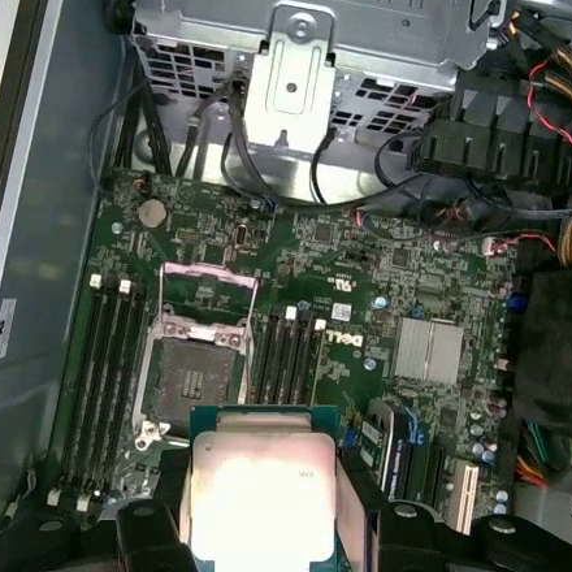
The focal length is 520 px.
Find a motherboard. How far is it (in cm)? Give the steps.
Location: (224, 298)
Edge pixels: (72, 335), (505, 410)
Size in the image = √((505 − 72)² + (410 − 335)²) = 439 px
Actual size ≈ 30.7 cm
Distance from the camera = focal length × actual size ÷ size in the image = 520 × 30.7 ÷ 439 = 36.4 cm
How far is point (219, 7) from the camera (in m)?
0.30
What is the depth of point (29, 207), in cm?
24.0
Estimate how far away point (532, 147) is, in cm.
30.2
